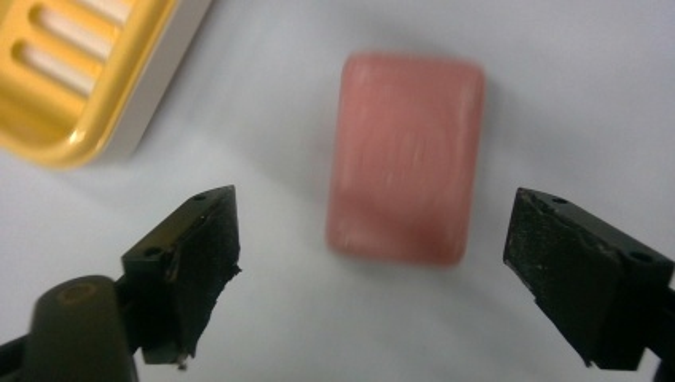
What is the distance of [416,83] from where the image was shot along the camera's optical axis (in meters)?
0.121

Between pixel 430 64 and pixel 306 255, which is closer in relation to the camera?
pixel 430 64

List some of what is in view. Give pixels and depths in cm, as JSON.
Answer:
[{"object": "yellow dish", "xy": [75, 72], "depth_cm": 14.8}, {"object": "pink soap bar", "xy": [406, 156], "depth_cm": 12.3}]

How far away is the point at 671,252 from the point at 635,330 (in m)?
0.129

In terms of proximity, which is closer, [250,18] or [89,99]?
[89,99]

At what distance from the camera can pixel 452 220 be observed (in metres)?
0.124

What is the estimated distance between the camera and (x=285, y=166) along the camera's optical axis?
0.516 ft

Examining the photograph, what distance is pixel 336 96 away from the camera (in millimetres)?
154

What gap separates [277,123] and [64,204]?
110mm

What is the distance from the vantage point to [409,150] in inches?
4.82

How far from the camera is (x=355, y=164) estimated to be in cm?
12.5

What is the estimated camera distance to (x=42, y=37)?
0.146 m

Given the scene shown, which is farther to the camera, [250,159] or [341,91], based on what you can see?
[250,159]

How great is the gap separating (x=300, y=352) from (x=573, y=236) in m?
0.132

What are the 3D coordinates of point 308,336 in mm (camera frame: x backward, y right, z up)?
(-162, -14, -68)

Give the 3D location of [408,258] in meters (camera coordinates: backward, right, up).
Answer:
(-0.126, 0.026, -0.025)

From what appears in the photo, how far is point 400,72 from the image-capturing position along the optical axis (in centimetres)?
12.1

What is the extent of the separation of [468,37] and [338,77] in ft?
0.194
